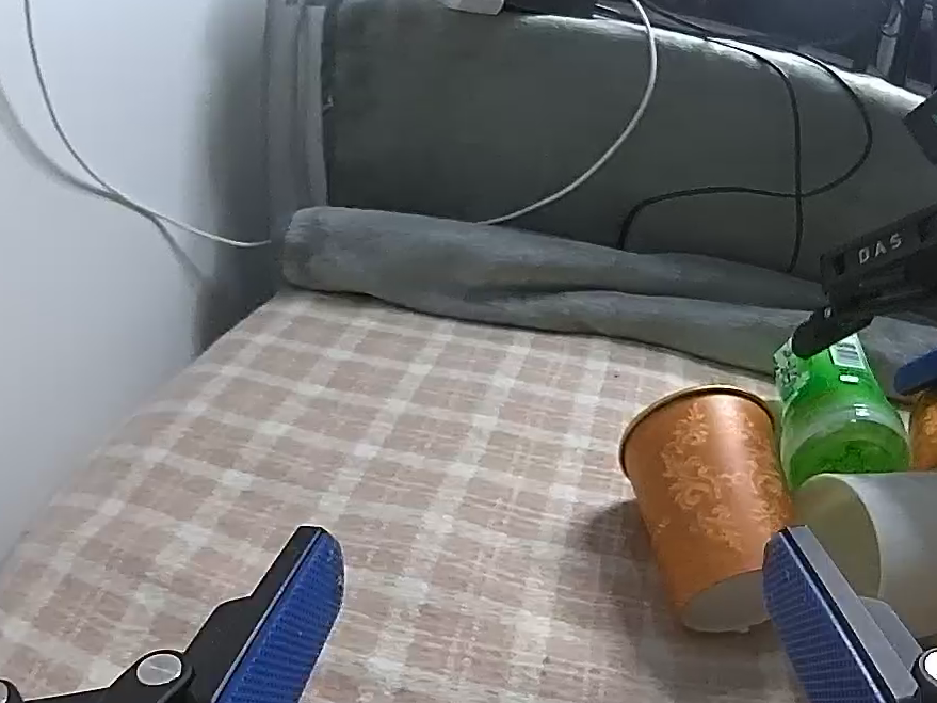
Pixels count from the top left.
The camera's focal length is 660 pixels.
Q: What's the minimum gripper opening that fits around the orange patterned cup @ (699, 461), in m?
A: 0.056 meters
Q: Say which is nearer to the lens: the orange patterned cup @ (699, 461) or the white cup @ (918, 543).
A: the white cup
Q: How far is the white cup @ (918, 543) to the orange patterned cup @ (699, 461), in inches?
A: 3.6 inches
